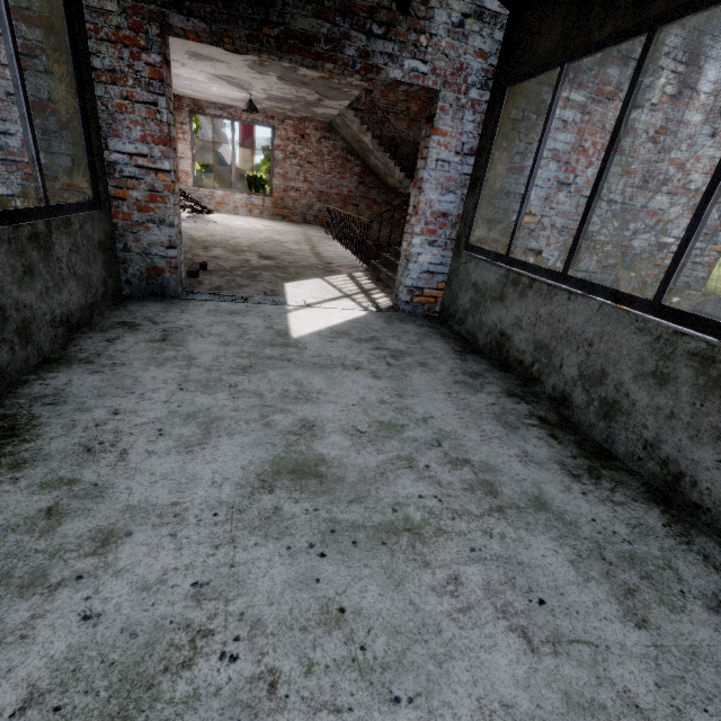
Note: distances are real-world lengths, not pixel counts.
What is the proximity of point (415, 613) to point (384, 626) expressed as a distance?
0.38 ft

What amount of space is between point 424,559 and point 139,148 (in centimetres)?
379

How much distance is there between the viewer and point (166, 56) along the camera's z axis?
3.00 meters

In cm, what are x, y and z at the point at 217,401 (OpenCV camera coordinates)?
(-84, 24, 213)

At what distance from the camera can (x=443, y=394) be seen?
259cm

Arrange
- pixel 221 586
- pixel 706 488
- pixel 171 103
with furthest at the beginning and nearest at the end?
1. pixel 171 103
2. pixel 706 488
3. pixel 221 586

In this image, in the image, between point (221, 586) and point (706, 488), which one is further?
point (706, 488)

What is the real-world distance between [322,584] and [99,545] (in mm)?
782

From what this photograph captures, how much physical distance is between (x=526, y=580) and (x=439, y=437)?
86 cm

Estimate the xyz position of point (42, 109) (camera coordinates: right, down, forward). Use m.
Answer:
(-2.53, -1.99, 2.87)

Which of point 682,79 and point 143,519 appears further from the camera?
point 682,79

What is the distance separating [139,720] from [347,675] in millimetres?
516

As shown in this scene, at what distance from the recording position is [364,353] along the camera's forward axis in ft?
10.1

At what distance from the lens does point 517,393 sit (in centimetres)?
277

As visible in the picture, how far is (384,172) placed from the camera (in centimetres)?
1191

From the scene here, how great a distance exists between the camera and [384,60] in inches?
127

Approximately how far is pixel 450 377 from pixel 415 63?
2885 millimetres

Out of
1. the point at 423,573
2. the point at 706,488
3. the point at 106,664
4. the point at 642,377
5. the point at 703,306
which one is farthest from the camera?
the point at 703,306

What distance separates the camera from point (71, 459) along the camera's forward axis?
1580mm

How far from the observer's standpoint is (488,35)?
10.9 ft

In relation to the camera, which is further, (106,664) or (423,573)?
(423,573)

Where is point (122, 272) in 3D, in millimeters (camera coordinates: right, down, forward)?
(-2306, -856, 3488)

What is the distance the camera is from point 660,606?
1.32m
